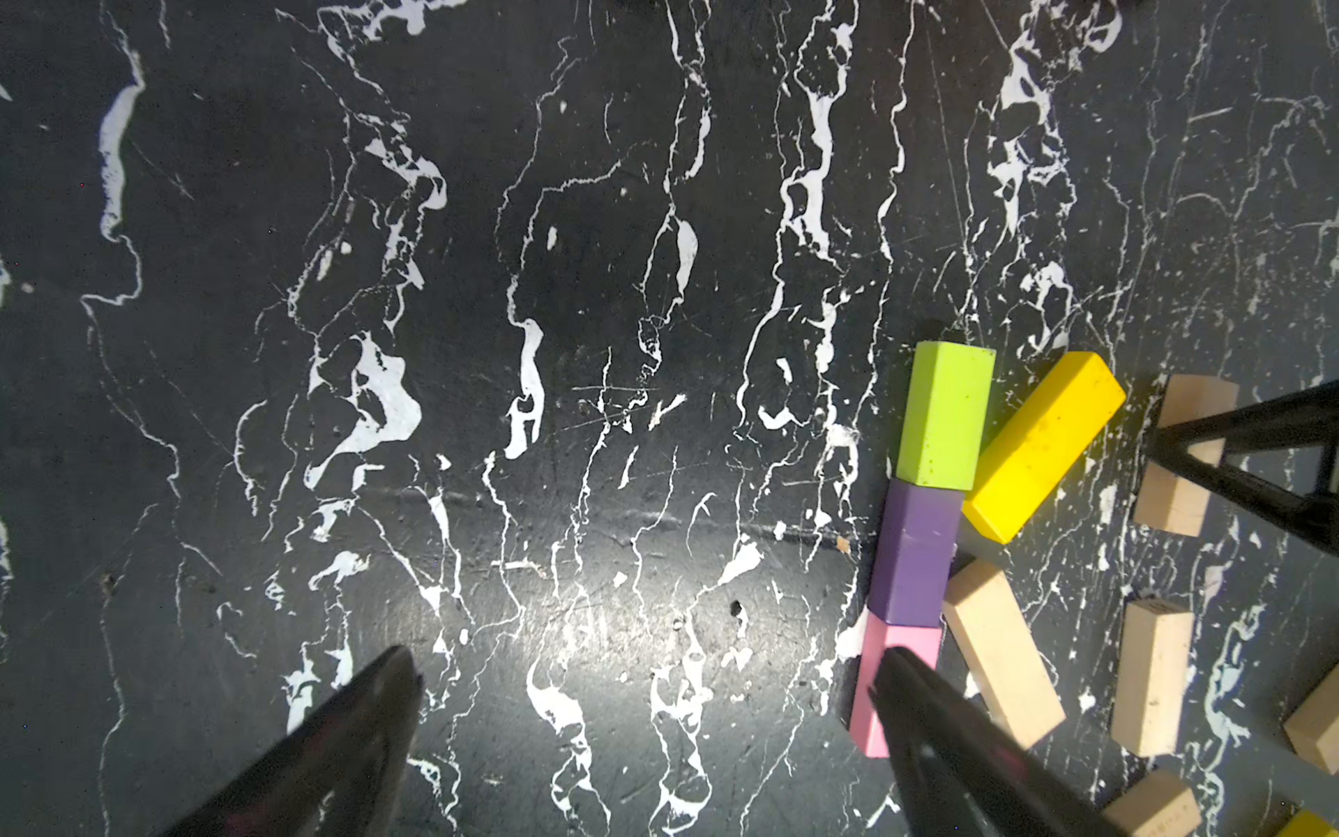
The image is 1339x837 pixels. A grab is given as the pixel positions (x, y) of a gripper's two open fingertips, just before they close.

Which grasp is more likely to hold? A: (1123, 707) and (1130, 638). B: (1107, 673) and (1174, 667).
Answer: B

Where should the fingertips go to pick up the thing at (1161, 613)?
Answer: [[1119, 753], [1134, 589]]

